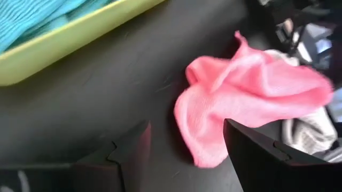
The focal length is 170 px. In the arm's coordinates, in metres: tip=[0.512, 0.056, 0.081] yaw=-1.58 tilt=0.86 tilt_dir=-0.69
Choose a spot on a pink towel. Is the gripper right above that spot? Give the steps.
Pink towel: pixel (245, 101)
Going straight down, the gripper lands at: (135, 134)
Offset right in the picture: about 0.118 m
Offset up in the picture: about 0.041 m
Picture right, in the arm's axes = (cos(yaw), sin(yaw)) = (cos(-1.58), sin(-1.58)) = (-0.009, -1.000)
Picture up, in the arm's axes = (-sin(yaw), cos(yaw)) = (1.000, -0.009)
Move = offset right * picture right + offset up * picture up = 0.118 * (-0.009, -1.000) + 0.041 * (1.000, -0.009) = (0.040, -0.118) m
Target = tip + move = (0.512, 0.056) + (0.040, -0.118) = (0.552, -0.062) m
Distance to move = sqrt(0.040^2 + (-0.118)^2) = 0.125 m
Lined up (within 0.02 m)? 0.125 >= 0.02, so no
